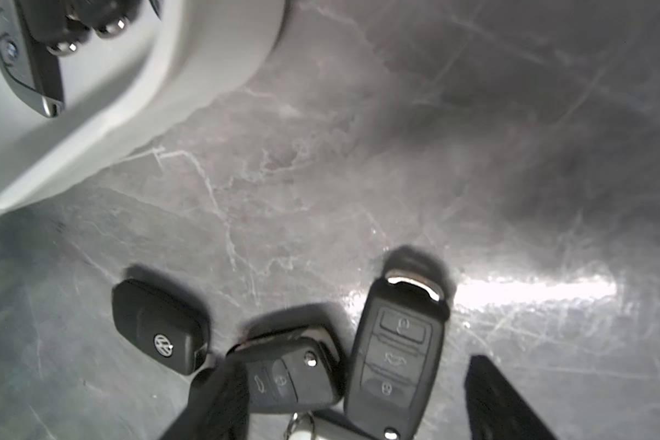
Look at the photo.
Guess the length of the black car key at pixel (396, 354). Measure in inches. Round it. 3 inches
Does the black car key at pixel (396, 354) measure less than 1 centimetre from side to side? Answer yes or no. no
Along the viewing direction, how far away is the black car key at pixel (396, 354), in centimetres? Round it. 14 centimetres
